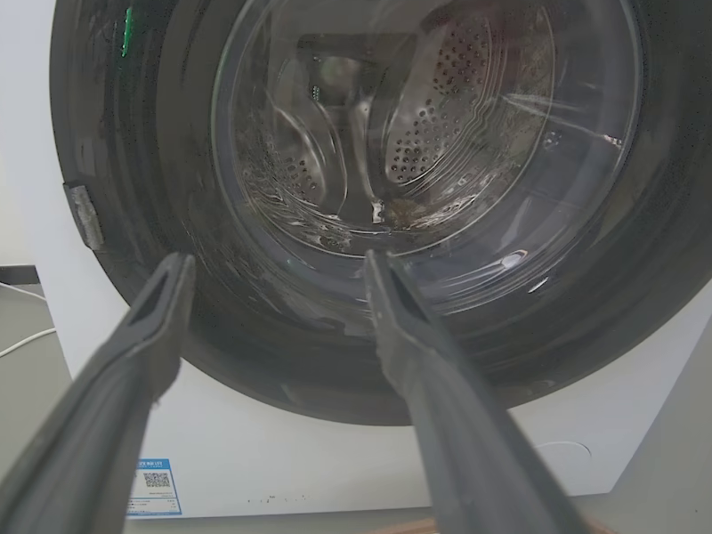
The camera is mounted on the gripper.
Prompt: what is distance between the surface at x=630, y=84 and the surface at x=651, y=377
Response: Roughly 31.8 centimetres

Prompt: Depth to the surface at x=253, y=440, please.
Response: Roughly 46.4 centimetres

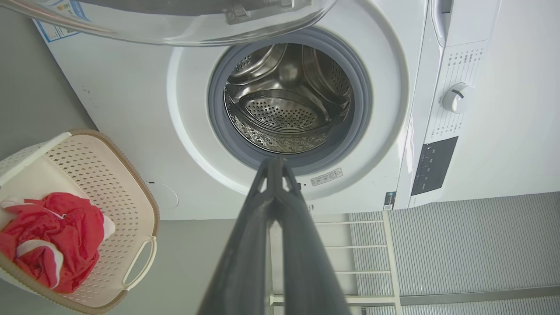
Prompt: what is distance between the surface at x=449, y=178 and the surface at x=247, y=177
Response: Roughly 52.5 centimetres

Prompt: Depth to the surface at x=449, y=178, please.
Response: Roughly 55.1 centimetres

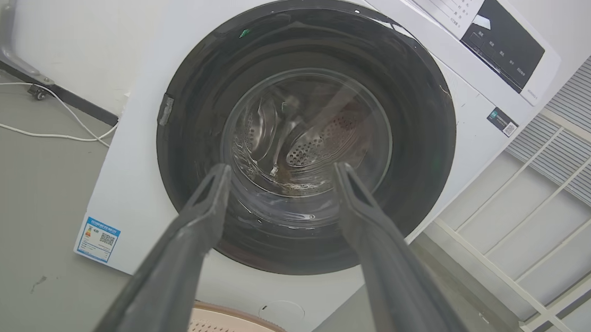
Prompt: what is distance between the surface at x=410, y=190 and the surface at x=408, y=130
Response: Roughly 11.3 centimetres

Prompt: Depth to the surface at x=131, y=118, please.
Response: Roughly 42.3 centimetres

